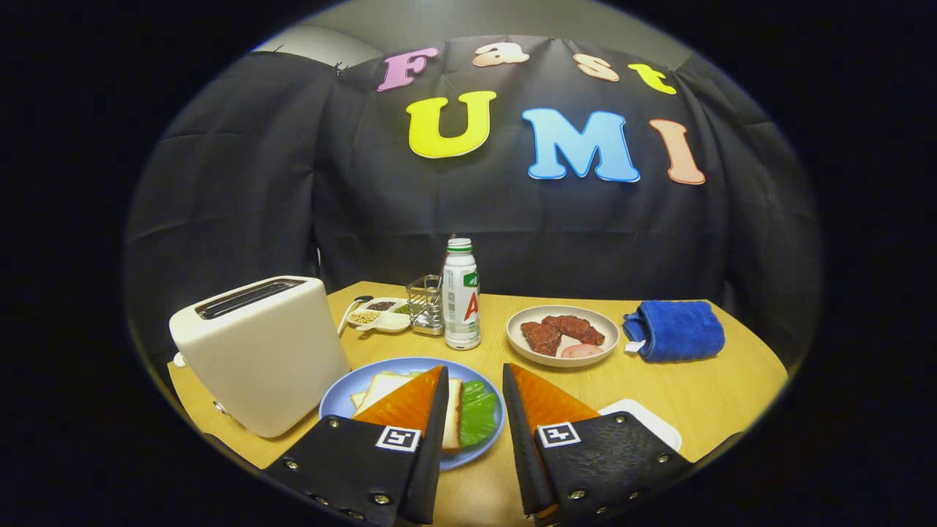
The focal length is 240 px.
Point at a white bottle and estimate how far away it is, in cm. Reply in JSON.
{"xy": [461, 296], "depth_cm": 37.7}
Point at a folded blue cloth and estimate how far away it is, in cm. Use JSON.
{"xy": [677, 329], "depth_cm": 28.4}
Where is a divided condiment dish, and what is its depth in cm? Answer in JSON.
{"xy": [377, 313], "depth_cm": 50.4}
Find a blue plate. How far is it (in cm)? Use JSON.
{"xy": [333, 399], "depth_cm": 20.6}
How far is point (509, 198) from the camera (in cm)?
64.9
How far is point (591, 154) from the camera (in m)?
0.564
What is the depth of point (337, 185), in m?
0.732
